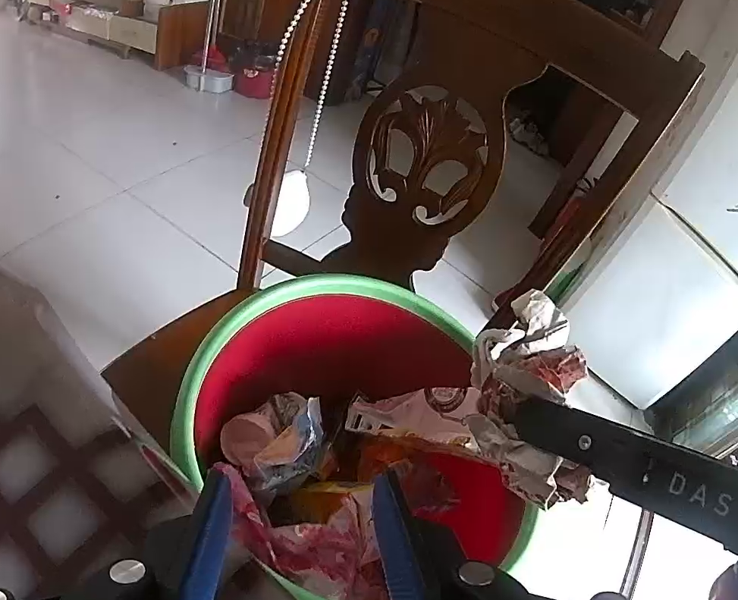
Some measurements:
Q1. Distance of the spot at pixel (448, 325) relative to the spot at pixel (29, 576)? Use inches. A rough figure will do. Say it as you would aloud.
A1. Twelve inches.

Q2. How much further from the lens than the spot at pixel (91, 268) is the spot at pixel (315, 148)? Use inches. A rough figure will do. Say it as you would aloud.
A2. Twenty-eight inches.

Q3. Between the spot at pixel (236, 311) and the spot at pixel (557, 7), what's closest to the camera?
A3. The spot at pixel (236, 311).

